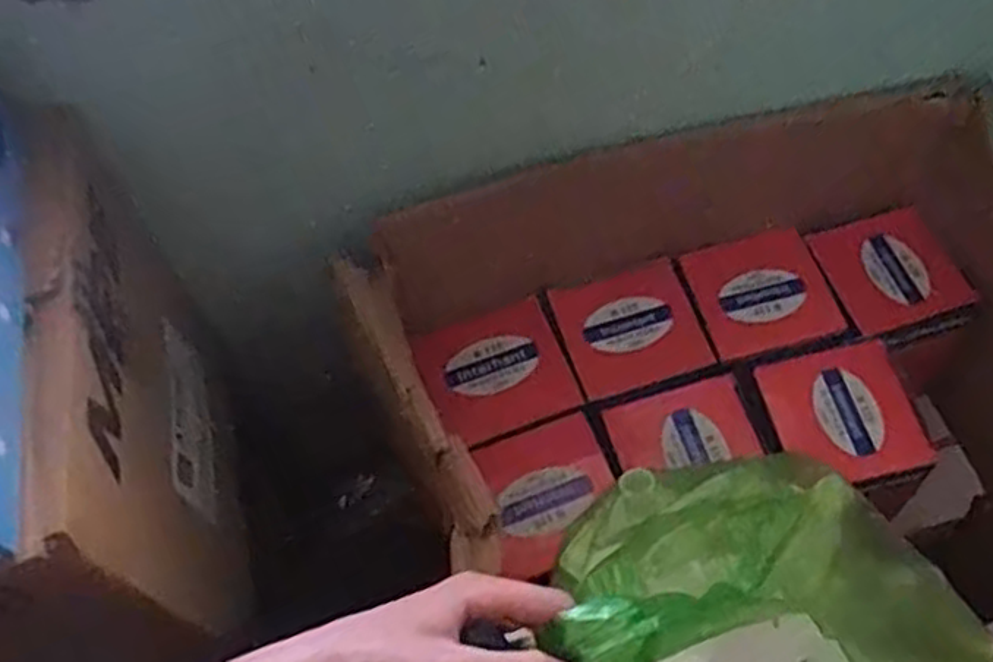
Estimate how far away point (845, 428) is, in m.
0.749
